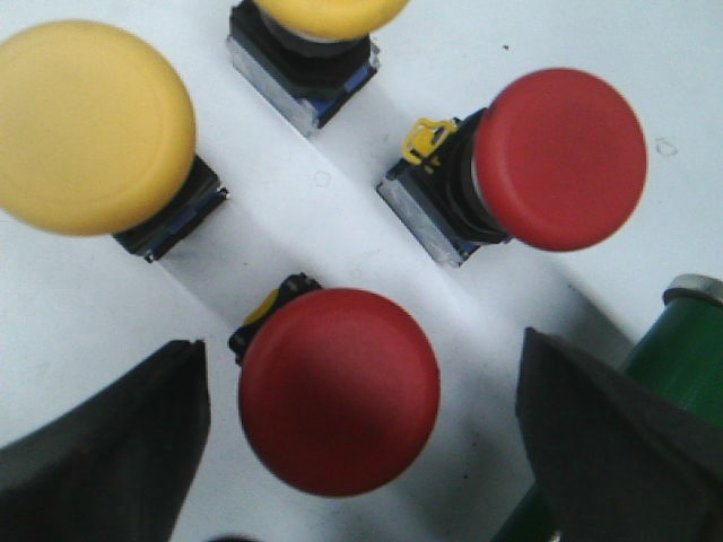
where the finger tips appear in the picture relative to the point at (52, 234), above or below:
Below.
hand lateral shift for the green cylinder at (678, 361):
Right by 0.072 meters.
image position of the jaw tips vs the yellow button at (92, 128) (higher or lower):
Lower.
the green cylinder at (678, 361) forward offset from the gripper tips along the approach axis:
0.012 meters.
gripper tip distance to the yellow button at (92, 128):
0.073 meters.
